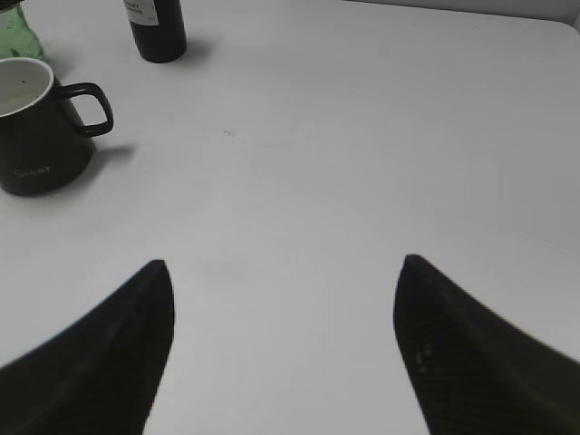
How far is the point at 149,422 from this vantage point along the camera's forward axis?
284mm

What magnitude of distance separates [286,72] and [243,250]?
0.805 feet

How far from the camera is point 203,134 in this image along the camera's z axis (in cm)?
44.8

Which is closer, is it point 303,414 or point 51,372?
point 51,372

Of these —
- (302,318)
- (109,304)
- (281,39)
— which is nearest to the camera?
(109,304)

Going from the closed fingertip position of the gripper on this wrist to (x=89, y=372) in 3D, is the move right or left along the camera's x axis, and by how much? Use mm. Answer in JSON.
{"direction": "left", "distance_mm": 31}

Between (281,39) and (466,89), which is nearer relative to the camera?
(466,89)

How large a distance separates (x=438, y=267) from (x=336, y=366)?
116mm

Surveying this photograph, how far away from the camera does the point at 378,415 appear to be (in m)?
0.29

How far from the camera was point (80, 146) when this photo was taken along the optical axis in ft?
1.30

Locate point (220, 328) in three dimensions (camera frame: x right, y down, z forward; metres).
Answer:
(-0.052, 0.092, 0.322)

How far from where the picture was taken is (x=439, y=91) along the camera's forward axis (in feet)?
1.63

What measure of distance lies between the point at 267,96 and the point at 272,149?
3.21 inches

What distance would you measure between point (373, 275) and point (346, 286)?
24 millimetres

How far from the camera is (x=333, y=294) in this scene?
1.116ft

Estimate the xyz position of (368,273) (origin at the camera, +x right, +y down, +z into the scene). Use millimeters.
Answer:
(60, 57, 352)

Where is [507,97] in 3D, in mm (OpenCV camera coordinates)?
(235, -114, 491)

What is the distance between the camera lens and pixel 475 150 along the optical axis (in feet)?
1.44

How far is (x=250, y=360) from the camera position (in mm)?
309

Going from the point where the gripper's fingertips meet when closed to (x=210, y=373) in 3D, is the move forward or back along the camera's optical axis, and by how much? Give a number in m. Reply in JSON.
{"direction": "forward", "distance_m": 0.182}

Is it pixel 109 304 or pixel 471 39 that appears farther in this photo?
pixel 471 39

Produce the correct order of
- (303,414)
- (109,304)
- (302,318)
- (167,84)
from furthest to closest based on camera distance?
(167,84), (302,318), (303,414), (109,304)

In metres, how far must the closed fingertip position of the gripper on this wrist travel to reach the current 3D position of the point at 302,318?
0.22

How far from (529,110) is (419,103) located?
0.12 meters

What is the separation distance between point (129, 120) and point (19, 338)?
9.09 inches

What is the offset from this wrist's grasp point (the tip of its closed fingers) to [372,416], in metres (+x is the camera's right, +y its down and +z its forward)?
(0.053, 0.113, 0.167)

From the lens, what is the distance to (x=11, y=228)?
373 millimetres
